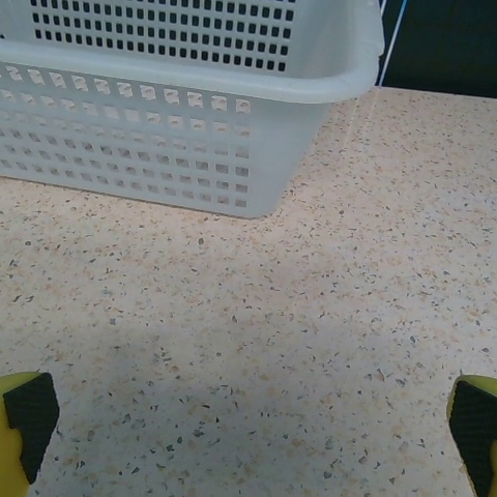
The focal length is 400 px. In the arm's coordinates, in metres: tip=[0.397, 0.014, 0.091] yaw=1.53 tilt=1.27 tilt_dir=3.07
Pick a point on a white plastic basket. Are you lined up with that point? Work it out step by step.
White plastic basket: at (177, 103)
Spot straight below the gripper: (231, 494)
Gap right in the image ≈ -0.034 m
Gap up in the image ≈ 0.137 m
Image right, in the arm's axes = (cos(yaw), sin(yaw)) = (cos(1.53), sin(1.53)) = (0.041, 0.999)
Image up, in the arm's axes = (-sin(yaw), cos(yaw)) = (-0.999, 0.041)
Move = gap right × image right + gap up × image up = -0.034 × (0.041, 0.999) + 0.137 × (-0.999, 0.041) = (-0.138, -0.028) m
New position = tip + move = (0.397, 0.014) + (-0.138, -0.028) = (0.259, -0.014) m
Distance to move = √((-0.138)² + (-0.028)²) = 0.141 m
Lined up (within 0.02 m)? 0.141 ≥ 0.02, so no
